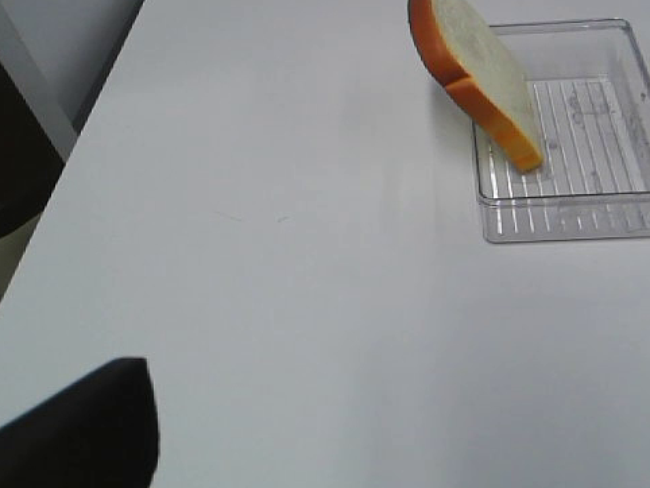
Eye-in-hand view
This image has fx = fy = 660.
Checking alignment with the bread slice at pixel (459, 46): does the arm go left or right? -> Right
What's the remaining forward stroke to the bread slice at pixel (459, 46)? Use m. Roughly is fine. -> 0.35 metres
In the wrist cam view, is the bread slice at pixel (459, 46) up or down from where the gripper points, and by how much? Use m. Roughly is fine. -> 0.03 metres up
